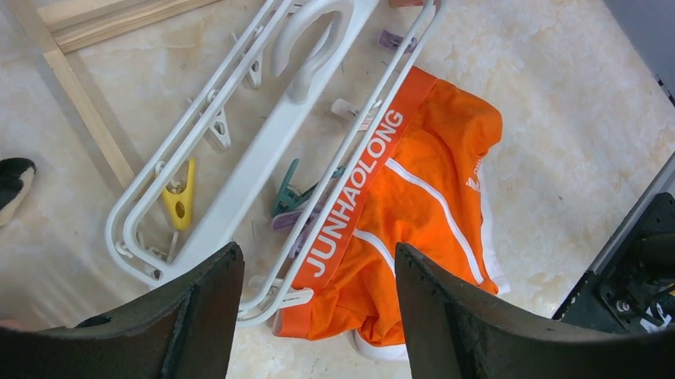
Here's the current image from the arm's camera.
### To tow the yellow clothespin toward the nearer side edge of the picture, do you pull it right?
no

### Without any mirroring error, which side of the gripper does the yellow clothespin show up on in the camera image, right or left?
left

